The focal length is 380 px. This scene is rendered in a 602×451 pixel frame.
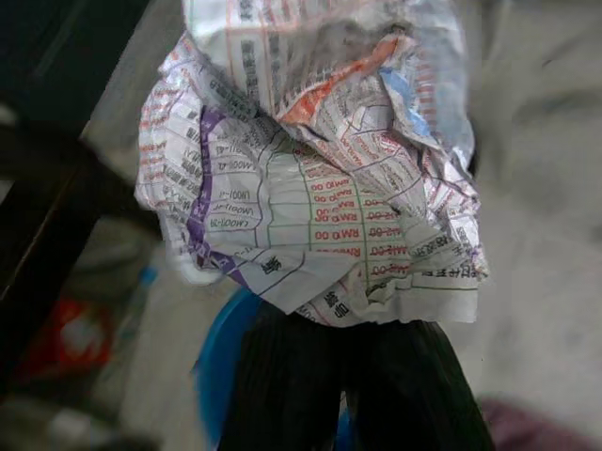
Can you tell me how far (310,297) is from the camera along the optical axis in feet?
0.22

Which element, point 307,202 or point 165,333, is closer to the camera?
point 307,202

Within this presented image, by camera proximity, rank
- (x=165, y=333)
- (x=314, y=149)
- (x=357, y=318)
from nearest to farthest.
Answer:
(x=357, y=318) < (x=314, y=149) < (x=165, y=333)

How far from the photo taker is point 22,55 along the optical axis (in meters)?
0.81

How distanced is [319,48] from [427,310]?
0.06m

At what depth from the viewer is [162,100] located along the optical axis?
0.08 m

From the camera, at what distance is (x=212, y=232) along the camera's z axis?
0.241 ft

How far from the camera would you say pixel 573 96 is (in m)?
0.78

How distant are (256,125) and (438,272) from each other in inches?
1.92

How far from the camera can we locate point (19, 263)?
334mm

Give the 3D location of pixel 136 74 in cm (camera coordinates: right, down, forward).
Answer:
(-41.3, -37.5, 97.0)

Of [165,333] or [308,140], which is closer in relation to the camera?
[308,140]

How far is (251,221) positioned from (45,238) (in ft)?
1.18

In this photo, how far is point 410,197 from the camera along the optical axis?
0.08 metres

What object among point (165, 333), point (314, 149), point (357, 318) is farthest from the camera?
point (165, 333)

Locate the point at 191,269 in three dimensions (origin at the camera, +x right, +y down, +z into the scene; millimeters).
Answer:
(-20, 9, 72)

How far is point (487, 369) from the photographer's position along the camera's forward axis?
599mm

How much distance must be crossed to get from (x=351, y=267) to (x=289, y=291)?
12 mm

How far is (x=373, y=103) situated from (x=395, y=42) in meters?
0.01

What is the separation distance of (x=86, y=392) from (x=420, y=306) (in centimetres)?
95.6

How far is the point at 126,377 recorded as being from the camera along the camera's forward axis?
2.655ft

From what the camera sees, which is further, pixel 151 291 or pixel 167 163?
pixel 151 291

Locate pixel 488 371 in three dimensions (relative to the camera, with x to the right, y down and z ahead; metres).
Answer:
(0.295, 0.233, 0.598)
